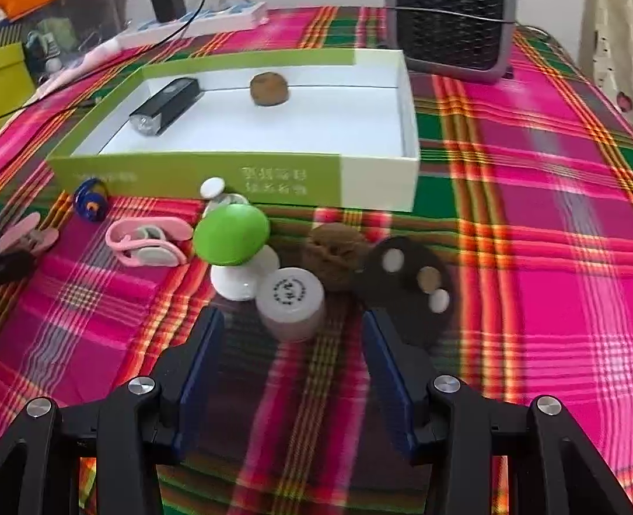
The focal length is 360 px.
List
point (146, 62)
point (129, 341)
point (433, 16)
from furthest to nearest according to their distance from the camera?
point (146, 62)
point (433, 16)
point (129, 341)

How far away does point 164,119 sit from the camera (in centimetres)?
24.6

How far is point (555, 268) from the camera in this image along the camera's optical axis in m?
0.15

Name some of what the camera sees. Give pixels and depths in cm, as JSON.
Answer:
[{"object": "black disc", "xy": [404, 284], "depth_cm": 13.7}, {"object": "small white-lidded jar", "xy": [291, 301], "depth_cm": 13.6}, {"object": "grey heater", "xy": [450, 8], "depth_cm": 22.5}, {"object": "pink clip", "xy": [147, 242], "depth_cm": 16.1}, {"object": "walnut", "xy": [334, 253], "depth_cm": 14.4}]

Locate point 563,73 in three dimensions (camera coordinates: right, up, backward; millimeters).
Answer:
(296, 203, -305)

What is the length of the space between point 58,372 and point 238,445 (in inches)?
3.83

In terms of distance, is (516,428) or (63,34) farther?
(63,34)

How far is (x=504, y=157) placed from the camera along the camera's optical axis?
20.7 cm

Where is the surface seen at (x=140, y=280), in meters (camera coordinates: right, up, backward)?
(-0.090, -0.013, -0.168)

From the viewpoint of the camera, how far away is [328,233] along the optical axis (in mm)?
149

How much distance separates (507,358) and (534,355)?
1.4cm

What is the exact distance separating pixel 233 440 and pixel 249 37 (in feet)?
1.44

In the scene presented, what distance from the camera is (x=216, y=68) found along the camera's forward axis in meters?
0.27

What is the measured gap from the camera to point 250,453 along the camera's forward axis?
0.384 ft

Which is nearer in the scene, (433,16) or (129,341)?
(129,341)

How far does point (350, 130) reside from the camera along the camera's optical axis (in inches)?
9.09

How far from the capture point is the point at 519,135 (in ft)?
0.73

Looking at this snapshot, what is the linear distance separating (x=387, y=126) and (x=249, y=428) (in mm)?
202
